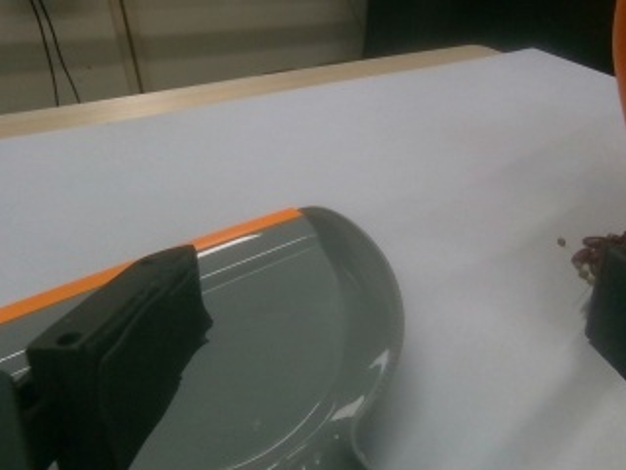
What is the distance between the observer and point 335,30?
62.62 inches

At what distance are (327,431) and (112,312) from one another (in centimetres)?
12.6

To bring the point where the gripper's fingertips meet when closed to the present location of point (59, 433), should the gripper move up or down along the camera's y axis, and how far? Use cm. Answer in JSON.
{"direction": "down", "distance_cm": 2.0}

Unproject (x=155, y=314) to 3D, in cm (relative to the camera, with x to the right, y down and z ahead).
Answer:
(-2.6, 1.3, 7.3)

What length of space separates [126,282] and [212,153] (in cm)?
26.7

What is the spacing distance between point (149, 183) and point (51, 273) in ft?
0.294

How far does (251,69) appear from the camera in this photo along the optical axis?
5.051 feet

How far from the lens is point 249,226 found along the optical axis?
257 millimetres

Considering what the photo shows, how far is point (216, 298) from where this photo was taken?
21.7 cm

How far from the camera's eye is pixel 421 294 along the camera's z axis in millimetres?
226

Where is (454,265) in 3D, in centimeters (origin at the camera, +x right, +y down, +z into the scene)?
(8.4, 1.8, 24.3)

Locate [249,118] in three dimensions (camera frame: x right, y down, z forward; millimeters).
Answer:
(-54, -102, 379)

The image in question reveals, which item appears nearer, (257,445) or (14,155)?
(257,445)

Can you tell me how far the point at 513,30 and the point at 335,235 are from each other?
108.6 cm

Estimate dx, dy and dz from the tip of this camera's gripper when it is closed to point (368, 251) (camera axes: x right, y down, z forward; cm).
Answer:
(0.8, 0.1, 10.0)

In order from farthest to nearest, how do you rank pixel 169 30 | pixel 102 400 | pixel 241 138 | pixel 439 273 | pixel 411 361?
pixel 169 30 > pixel 241 138 > pixel 439 273 > pixel 411 361 > pixel 102 400

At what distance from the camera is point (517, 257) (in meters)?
0.251

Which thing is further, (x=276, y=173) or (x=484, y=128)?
(x=484, y=128)

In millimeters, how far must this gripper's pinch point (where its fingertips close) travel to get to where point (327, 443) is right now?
91

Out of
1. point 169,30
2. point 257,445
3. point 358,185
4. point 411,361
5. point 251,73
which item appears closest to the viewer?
point 257,445

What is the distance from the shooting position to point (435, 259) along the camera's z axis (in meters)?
0.247

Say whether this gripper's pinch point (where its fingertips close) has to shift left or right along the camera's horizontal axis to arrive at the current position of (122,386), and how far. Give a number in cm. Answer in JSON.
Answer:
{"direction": "left", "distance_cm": 4.9}

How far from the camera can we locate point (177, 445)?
16.3cm

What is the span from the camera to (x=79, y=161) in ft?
1.029

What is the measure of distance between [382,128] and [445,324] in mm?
219

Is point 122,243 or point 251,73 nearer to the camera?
point 122,243

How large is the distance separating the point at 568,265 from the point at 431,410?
0.139 metres
